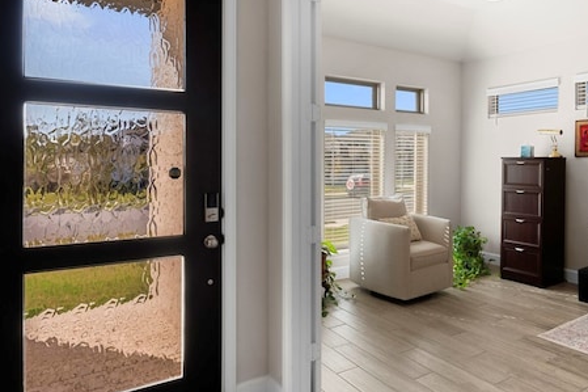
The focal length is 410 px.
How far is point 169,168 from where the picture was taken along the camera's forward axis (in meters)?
2.06

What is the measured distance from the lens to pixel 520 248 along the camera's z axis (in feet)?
15.2

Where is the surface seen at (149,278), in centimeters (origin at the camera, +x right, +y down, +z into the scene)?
(-71, 40, 208)

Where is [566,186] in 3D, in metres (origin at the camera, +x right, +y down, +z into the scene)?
(3.15, -0.11, 4.65)

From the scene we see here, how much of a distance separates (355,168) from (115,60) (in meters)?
3.45

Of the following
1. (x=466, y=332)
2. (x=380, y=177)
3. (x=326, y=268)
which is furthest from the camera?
(x=380, y=177)

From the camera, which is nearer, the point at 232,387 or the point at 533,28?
the point at 232,387

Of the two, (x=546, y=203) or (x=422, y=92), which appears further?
(x=422, y=92)

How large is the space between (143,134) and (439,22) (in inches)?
162

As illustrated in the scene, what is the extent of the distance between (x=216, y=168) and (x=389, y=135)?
11.3ft

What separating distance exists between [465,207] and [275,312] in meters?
4.35

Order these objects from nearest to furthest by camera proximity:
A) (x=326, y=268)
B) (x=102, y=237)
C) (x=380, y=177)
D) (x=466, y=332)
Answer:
1. (x=102, y=237)
2. (x=466, y=332)
3. (x=326, y=268)
4. (x=380, y=177)

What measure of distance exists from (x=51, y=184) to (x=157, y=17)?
93cm

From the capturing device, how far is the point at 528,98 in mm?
4951

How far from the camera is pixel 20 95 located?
1.71 meters

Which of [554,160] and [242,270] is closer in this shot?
[242,270]

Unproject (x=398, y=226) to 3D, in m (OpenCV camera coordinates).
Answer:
(1.01, 0.28, 3.94)

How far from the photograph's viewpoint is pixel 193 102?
2063 mm

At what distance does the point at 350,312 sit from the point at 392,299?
0.56 meters

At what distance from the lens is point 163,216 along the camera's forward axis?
2.07 m

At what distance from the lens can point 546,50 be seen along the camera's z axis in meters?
4.70

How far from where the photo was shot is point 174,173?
206cm

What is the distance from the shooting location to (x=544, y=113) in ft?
15.7
